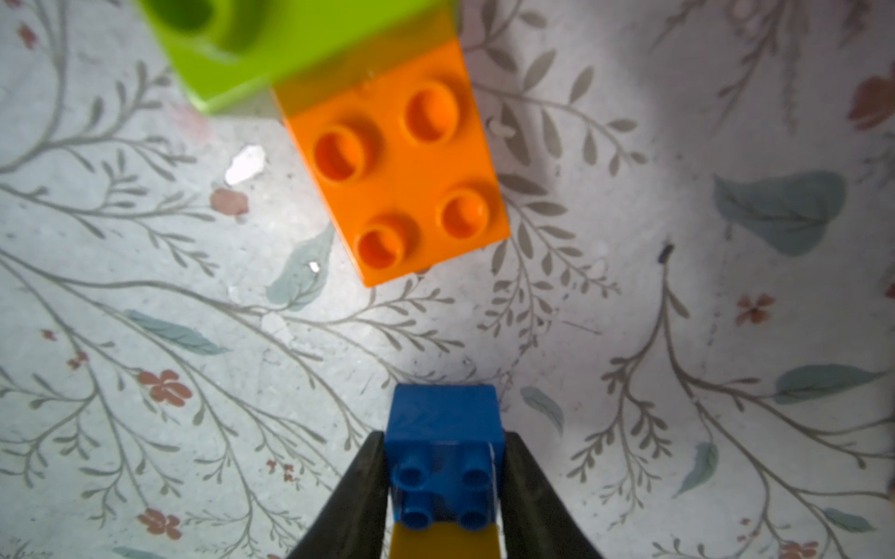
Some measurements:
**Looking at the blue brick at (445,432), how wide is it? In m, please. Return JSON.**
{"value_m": 0.030}

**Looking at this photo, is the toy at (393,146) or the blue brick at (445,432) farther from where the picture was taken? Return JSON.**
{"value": "blue brick"}

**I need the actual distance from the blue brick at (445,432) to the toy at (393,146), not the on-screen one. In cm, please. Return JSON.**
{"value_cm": 6.6}

